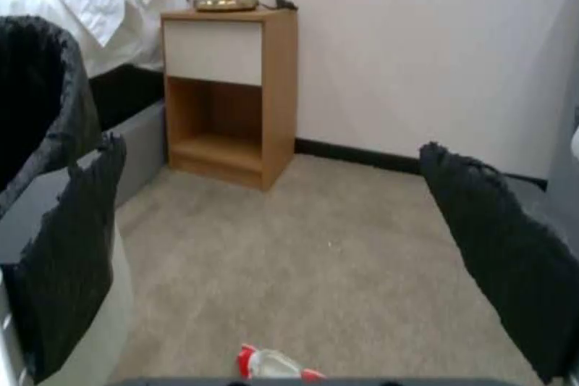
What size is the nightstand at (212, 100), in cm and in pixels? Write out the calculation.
True span ≈ 48.9 cm
Edges: (166, 100), (296, 100)
Apparent span = 296 − 166 = 130 px
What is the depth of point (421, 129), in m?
1.236
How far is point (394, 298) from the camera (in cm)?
79.5
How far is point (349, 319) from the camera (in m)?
0.750
